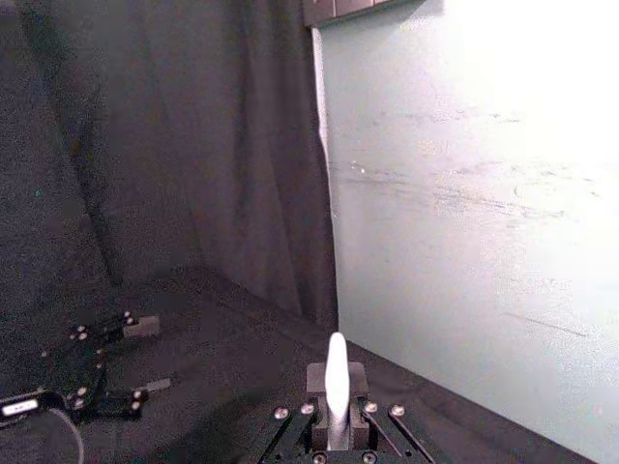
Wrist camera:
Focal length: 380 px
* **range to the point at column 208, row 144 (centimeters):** 79.0
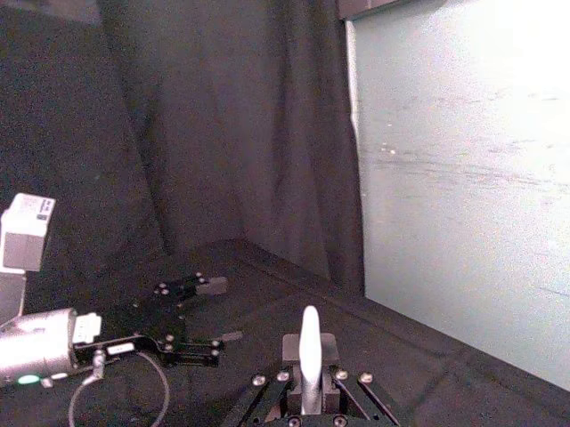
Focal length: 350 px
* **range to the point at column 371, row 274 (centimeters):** 95.2
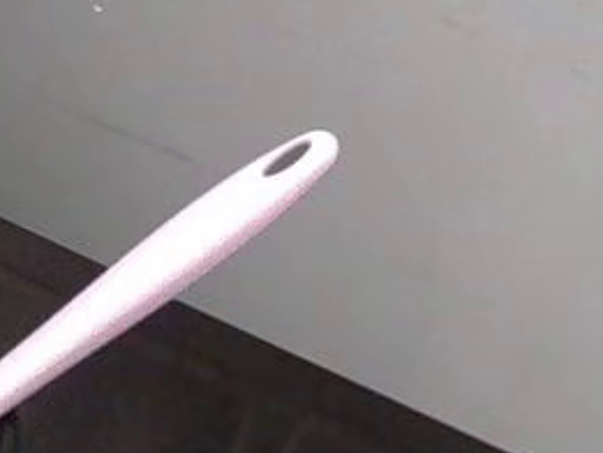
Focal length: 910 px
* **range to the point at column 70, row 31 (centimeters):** 74.4
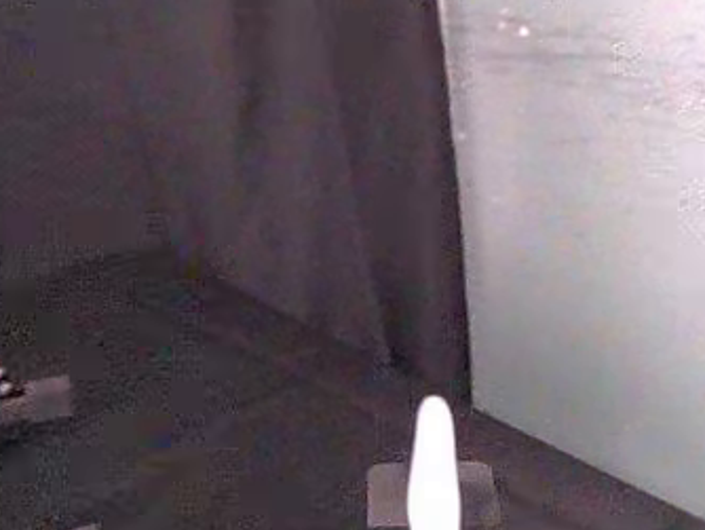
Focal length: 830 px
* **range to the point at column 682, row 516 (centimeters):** 42.8
